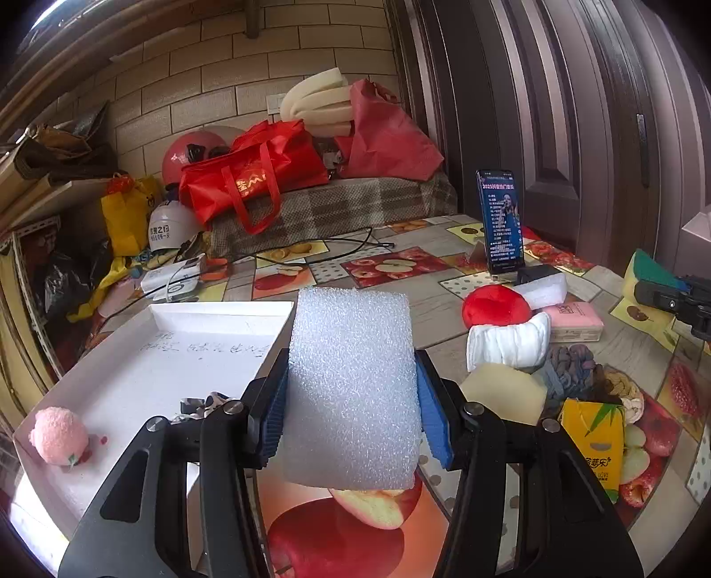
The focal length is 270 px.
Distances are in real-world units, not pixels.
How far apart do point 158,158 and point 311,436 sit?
3.815ft

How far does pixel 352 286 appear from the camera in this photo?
402 mm

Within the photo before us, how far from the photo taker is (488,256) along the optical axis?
0.368 m

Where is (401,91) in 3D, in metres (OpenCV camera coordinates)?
(0.201, -0.814, 0.889)

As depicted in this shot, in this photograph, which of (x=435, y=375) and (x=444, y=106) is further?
(x=444, y=106)

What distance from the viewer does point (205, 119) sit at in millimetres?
787

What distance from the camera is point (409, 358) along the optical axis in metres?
0.109

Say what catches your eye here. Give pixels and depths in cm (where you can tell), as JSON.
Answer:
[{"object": "lit screen", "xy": [500, 222], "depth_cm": 36.0}, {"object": "yellow drink carton", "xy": [593, 440]}, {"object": "small pink plush toy", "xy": [60, 436]}, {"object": "cream foam wedge", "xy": [505, 391], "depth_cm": 16.2}, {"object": "fruit-patterned tablecloth", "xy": [400, 267], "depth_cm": 44.5}, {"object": "pink tissue pack", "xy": [576, 320], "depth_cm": 20.8}]

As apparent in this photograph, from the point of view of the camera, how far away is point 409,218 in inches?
29.63

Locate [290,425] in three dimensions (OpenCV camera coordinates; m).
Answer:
(-0.022, 0.049, 0.090)

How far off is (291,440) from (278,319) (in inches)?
8.60

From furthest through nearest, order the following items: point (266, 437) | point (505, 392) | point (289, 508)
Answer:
point (505, 392)
point (289, 508)
point (266, 437)

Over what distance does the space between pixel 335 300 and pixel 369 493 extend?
0.394 ft

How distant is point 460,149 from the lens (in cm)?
73.1

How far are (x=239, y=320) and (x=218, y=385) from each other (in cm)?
9.6

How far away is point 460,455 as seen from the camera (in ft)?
0.204

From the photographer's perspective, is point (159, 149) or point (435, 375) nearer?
point (435, 375)

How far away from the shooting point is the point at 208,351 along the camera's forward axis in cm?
28.0
